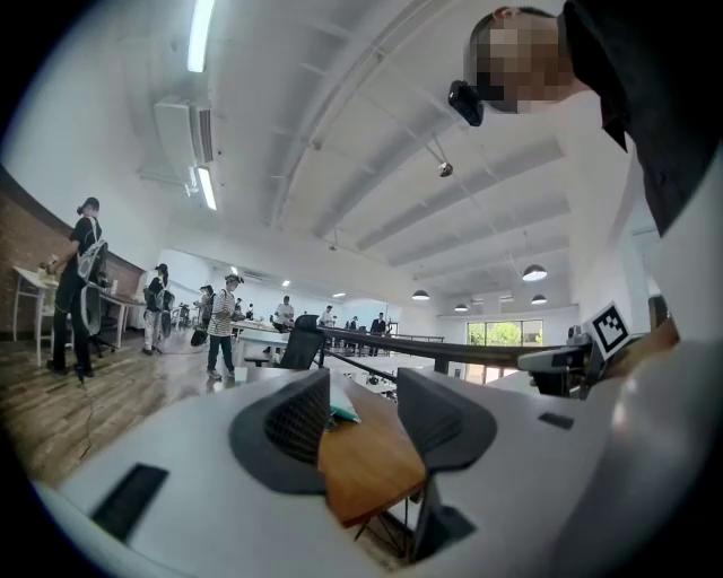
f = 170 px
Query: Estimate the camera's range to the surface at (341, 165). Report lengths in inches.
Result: Looks like 97.6 inches.
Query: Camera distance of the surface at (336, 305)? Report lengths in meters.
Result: About 5.356 meters.
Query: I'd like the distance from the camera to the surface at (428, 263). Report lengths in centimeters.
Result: The surface at (428, 263) sits about 527.5 centimeters away.
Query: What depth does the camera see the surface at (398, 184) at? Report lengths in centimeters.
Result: It's 284.8 centimeters away.
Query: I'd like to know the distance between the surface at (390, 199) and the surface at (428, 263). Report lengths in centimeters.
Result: My estimate is 278.3 centimeters.
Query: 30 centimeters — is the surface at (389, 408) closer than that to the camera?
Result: no
